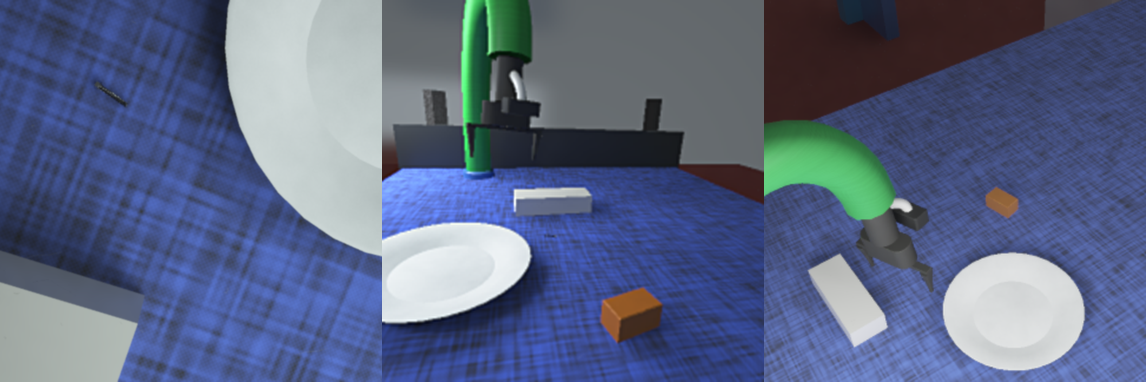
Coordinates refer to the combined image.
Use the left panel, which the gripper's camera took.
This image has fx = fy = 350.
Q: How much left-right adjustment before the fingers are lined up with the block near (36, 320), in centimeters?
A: Left 8.4 centimeters.
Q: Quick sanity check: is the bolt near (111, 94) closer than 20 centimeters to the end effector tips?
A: Yep.
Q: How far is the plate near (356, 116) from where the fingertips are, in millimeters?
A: 171 millimeters.
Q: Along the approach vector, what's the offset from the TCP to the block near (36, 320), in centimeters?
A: 7.6 centimeters.
